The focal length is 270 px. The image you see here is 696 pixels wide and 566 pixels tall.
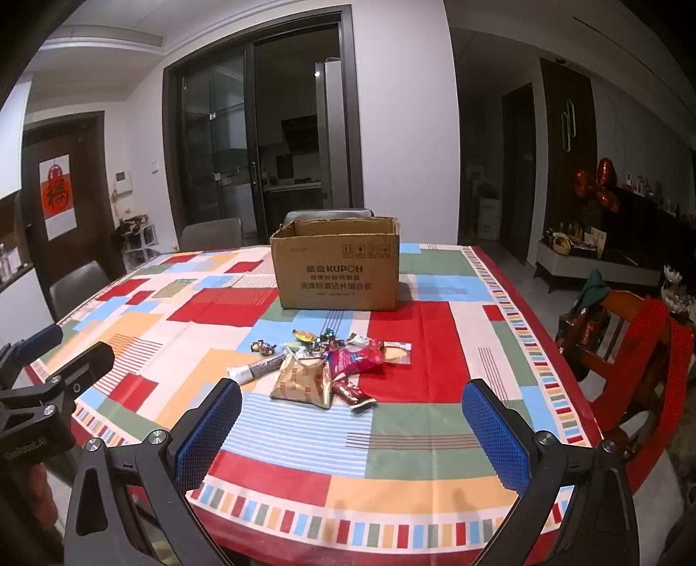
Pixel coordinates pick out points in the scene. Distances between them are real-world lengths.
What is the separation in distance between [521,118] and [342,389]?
3425mm

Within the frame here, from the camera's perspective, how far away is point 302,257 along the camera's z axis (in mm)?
470

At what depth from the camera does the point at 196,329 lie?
483 millimetres

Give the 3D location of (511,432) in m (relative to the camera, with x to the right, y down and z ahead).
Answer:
(0.051, 0.042, 0.067)

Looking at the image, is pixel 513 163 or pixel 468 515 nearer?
pixel 468 515

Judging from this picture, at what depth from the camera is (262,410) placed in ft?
1.018

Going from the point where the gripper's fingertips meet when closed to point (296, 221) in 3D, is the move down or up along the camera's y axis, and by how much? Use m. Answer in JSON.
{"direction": "up", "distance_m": 0.215}

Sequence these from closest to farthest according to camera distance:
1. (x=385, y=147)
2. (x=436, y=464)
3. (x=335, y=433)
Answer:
1. (x=436, y=464)
2. (x=335, y=433)
3. (x=385, y=147)

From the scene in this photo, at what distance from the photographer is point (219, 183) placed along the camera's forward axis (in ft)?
5.691

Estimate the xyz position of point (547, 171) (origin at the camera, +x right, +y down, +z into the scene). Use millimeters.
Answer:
(1851, -1214, 1829)

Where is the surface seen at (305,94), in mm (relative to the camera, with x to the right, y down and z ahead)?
(-654, -2869, 2902)

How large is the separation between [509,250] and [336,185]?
2.487m

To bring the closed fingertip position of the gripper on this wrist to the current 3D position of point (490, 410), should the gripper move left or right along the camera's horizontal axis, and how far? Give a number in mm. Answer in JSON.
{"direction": "right", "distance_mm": 48}

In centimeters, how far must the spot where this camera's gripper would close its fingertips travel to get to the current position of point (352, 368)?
23.6

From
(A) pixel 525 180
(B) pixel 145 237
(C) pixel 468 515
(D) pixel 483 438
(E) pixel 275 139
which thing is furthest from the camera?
(E) pixel 275 139

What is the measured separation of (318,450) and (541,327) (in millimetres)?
441

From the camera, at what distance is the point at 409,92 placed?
1191 millimetres

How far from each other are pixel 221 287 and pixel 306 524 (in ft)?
2.047

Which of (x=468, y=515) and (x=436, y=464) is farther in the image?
(x=436, y=464)

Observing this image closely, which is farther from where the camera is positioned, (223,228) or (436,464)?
(223,228)

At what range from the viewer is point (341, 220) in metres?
0.573

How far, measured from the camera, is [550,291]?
1.985 meters

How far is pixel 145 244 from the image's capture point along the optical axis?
1778 millimetres

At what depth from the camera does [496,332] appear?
0.421 m

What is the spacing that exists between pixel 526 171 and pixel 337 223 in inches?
114.63

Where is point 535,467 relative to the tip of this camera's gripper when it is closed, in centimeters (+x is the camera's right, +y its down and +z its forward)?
(5.0, 1.0, -7.9)

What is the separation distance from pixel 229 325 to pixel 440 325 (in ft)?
1.319
